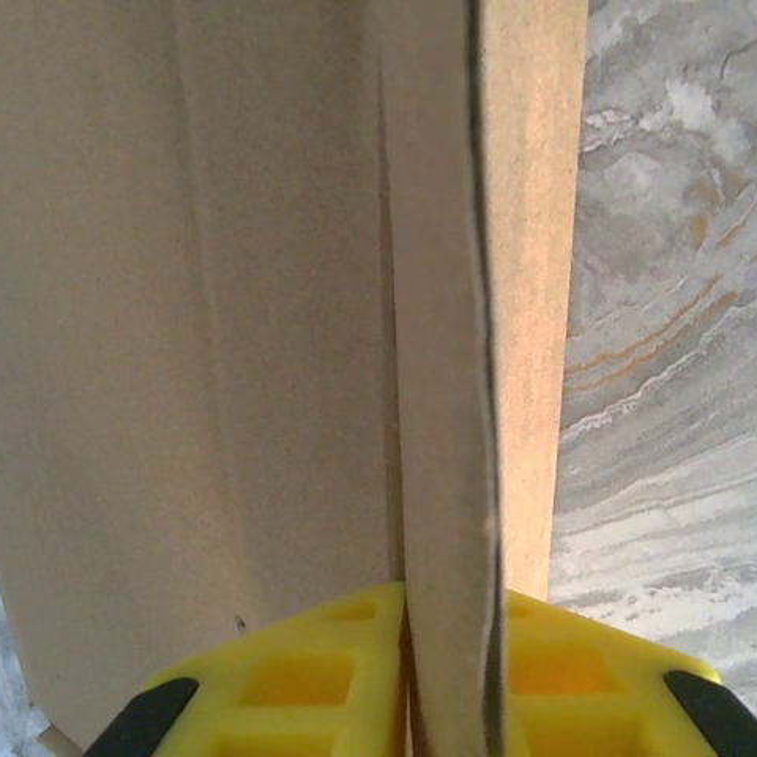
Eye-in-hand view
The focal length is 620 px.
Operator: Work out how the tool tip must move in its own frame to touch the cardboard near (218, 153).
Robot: Left 0.048 m, up 0.057 m, forward 0.081 m.
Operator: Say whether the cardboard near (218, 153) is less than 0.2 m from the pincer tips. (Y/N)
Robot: Y.
